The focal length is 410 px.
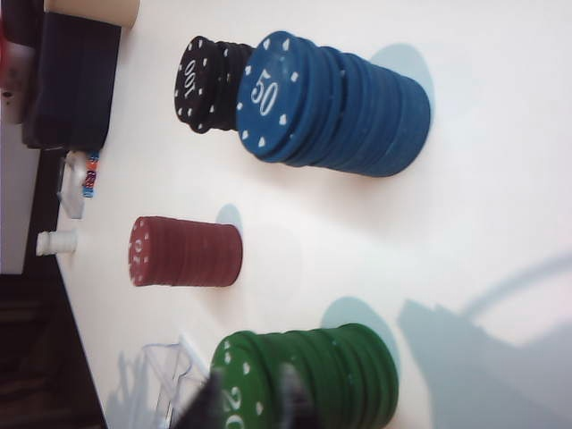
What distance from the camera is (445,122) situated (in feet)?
0.448

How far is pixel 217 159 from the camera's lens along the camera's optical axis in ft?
0.914

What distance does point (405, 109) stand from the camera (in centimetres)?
13.2

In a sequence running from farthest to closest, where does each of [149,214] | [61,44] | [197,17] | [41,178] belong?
[41,178]
[61,44]
[149,214]
[197,17]

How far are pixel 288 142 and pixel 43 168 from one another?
2.530 meters

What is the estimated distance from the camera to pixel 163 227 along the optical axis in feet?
0.709

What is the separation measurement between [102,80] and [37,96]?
0.080 meters

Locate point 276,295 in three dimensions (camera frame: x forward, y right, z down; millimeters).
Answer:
(208, -7, 42)

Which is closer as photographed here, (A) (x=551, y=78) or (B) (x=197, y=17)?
(A) (x=551, y=78)

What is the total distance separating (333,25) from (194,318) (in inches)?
8.17

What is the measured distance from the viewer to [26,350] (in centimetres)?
337.5

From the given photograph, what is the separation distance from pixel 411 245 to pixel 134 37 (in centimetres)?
47.8

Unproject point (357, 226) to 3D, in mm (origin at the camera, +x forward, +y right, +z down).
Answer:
(166, 27, 5)

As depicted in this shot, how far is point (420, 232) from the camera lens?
0.141 m

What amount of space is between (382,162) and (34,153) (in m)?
2.515

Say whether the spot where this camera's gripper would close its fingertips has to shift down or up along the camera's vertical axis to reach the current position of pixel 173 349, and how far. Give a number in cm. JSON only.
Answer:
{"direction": "down", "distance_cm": 6.6}

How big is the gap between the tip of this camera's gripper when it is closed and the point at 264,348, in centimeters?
3.2

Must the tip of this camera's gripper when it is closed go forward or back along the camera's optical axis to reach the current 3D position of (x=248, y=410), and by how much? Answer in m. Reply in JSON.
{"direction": "back", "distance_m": 0.017}

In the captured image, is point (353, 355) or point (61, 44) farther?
point (61, 44)

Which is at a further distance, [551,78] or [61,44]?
[61,44]

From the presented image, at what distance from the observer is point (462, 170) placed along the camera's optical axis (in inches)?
5.12

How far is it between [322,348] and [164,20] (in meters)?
0.385

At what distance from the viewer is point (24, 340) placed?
3.359 metres

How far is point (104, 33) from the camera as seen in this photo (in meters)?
0.543

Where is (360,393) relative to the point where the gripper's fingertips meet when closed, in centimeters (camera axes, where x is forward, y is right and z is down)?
(3.8, 3.2, 2.2)

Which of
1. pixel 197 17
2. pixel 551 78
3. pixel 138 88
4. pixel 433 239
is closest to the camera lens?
pixel 551 78

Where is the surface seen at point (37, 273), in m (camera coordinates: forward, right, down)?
(2.394, -1.484, 0.351)
